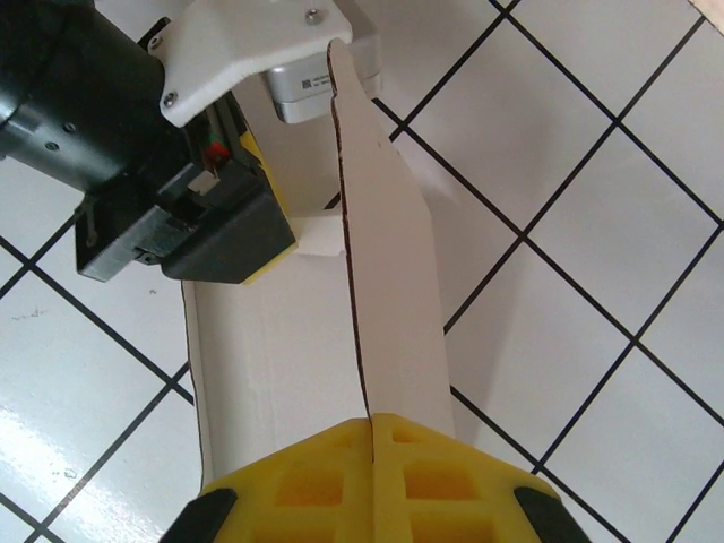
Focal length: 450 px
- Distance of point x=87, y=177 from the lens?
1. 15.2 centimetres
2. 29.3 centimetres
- 1. 15.2 centimetres
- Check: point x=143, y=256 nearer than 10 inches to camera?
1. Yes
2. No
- 1. Yes
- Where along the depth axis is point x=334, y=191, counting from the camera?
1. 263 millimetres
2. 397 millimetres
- 1. 263 millimetres
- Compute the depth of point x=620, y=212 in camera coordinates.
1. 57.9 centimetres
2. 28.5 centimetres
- 2. 28.5 centimetres
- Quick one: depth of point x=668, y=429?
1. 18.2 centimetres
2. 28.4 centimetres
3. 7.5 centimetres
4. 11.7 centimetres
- 2. 28.4 centimetres
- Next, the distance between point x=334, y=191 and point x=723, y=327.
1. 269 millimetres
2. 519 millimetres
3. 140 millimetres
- 1. 269 millimetres
